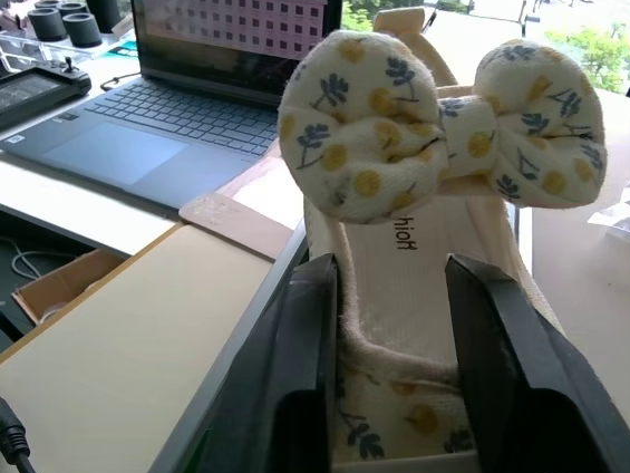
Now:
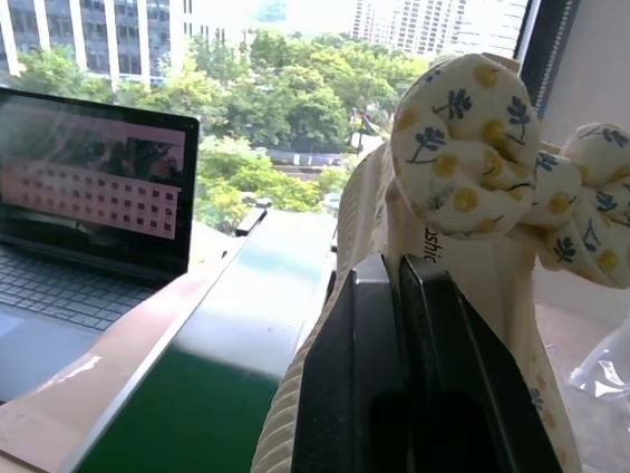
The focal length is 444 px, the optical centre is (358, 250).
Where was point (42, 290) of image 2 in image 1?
[197, 119]
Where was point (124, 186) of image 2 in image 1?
[265, 4]
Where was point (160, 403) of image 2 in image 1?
hidden
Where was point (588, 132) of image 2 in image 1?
moved
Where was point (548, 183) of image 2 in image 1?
moved
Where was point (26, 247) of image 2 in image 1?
[173, 82]
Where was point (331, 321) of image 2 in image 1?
on the gripper
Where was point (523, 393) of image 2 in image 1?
on the gripper
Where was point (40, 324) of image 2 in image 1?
[202, 147]
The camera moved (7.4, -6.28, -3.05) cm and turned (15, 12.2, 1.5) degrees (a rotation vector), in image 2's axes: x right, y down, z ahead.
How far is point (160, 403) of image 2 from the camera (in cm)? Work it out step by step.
Same point in image 1: hidden, so can't triangulate
Estimated depth ~ 22.1 cm
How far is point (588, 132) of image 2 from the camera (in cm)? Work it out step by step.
Same point in image 1: it moved, so can't triangulate
Estimated depth ~ 10.1 cm
